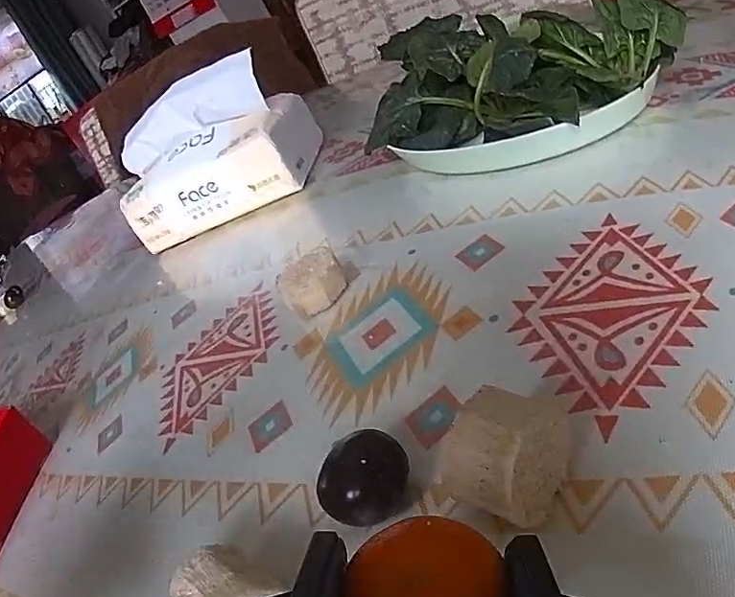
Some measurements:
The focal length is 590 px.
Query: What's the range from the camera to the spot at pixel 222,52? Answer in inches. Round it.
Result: 35in.
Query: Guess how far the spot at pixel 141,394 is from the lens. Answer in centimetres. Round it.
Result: 30cm.
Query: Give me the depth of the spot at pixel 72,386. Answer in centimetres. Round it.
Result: 35cm.
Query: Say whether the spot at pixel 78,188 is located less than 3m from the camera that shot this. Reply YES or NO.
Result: NO.
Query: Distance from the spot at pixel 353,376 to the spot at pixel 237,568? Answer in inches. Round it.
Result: 4in.
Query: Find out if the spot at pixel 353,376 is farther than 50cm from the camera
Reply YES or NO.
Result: NO.
